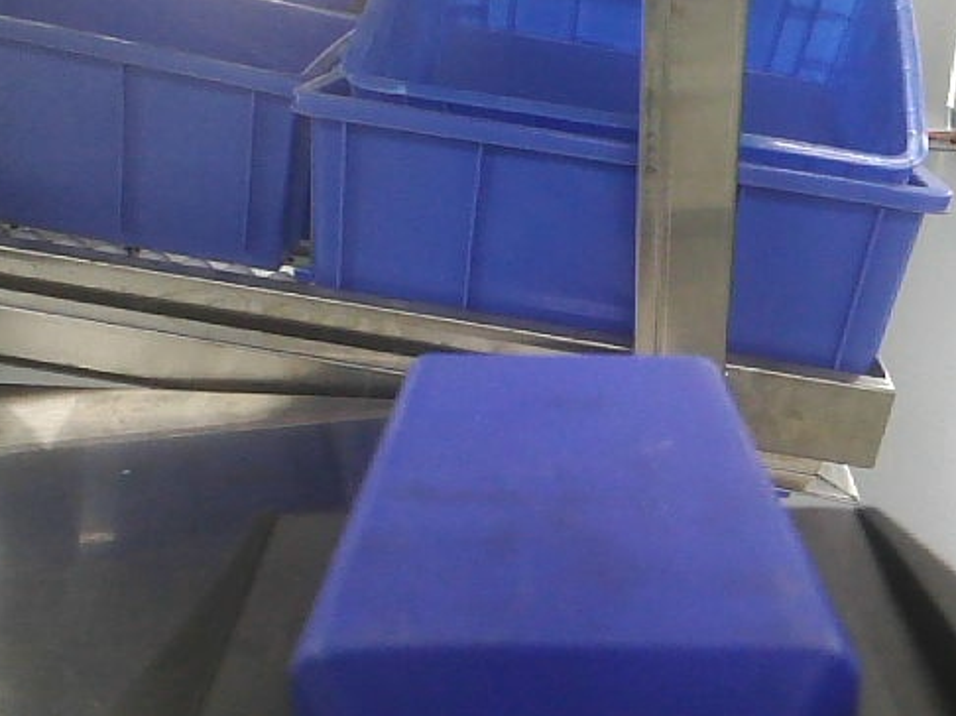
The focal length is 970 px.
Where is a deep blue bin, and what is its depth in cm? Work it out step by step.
Location: (573, 618)
Opposite edges: (325, 586), (819, 586)
Size in pixels = 819 - 325 = 494 px
Physical size ≈ 3.8 cm
Distance from the camera = focal length · physical size / size in pixels = 970 · 3.8 / 494 = 7.5 cm
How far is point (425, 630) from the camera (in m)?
0.07
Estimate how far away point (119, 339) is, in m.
0.71
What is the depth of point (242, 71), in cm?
74.4
